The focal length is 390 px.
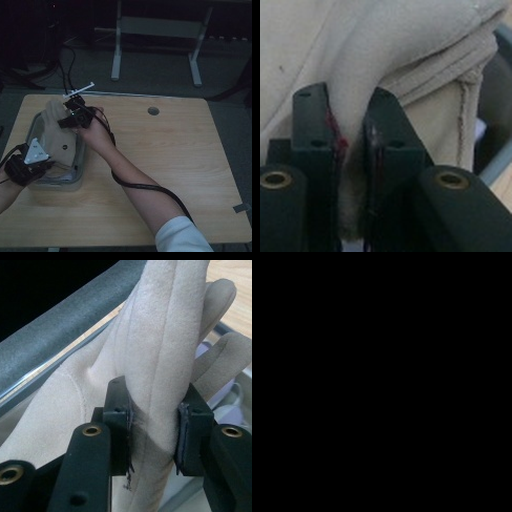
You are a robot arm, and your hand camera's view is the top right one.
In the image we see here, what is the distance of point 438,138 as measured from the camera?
13.3 cm

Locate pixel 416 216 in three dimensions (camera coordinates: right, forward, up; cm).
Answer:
(0.5, 7.4, -1.6)

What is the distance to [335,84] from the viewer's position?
10.1 centimetres

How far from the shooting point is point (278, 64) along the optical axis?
4.61 inches

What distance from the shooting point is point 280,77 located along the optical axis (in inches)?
4.56

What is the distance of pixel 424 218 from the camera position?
71mm

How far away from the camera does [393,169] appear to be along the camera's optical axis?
0.262 feet

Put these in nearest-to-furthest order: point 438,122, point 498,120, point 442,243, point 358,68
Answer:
point 442,243, point 358,68, point 438,122, point 498,120

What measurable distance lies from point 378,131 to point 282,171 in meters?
0.023

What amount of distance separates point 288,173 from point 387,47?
0.149 feet

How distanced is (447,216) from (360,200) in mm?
30

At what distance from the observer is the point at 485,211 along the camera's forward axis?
69mm

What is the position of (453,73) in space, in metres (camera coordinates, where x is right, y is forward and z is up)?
(0.019, 0.123, 0.016)

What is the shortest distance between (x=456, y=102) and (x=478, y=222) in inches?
2.82

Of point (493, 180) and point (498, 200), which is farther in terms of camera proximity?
point (493, 180)

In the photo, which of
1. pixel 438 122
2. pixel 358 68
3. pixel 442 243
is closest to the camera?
pixel 442 243

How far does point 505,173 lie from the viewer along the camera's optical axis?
234mm

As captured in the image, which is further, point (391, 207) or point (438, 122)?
point (438, 122)

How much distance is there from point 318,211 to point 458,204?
0.028 meters

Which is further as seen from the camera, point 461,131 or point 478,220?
point 461,131

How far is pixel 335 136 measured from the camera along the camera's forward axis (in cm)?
8.6

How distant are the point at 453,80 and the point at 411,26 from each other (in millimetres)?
30

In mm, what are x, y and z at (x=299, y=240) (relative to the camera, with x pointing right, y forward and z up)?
(-13, 57, -17)
